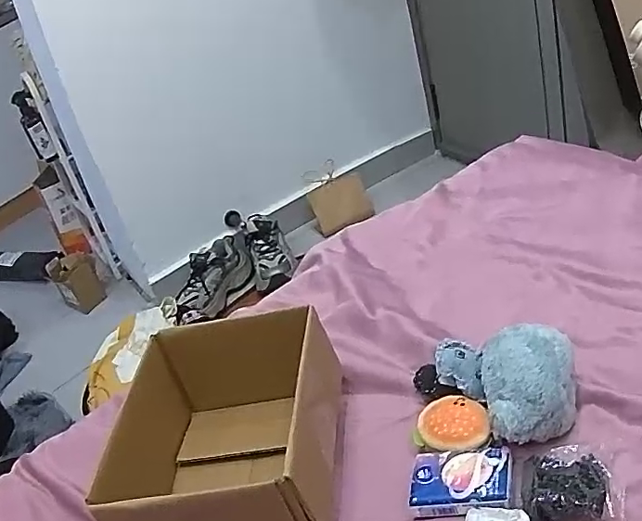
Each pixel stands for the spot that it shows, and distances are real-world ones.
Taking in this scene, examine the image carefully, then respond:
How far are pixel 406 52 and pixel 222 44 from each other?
21.16 inches

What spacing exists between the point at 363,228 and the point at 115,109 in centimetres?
90.9

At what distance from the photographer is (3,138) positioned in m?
2.44

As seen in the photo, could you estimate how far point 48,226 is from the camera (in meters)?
2.38

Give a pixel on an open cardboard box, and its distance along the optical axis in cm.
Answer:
[225, 443], 58.3 cm

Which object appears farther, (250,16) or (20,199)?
(20,199)

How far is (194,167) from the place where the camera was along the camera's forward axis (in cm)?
164.8

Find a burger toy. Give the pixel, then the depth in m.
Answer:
[452, 424], 0.504 m

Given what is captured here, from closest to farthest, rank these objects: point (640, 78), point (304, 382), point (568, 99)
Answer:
1. point (304, 382)
2. point (640, 78)
3. point (568, 99)

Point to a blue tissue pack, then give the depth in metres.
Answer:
(461, 483), 0.455 metres

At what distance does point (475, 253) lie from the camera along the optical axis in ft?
2.33

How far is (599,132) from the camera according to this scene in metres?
0.91

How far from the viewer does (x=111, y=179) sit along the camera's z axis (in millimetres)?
1549

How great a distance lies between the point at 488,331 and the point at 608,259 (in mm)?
149

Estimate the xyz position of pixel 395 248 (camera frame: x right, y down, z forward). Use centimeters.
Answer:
(8.2, -1.3, 76.3)

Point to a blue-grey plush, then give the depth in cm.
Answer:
(528, 379), 46.4 cm

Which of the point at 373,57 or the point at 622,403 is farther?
the point at 373,57

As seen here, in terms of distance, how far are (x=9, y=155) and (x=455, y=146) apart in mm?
1677

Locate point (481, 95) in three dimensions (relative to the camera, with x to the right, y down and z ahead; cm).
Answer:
(40.3, -44.2, 174.0)

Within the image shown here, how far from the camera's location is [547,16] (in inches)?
55.50

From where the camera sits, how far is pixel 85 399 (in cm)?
136.2
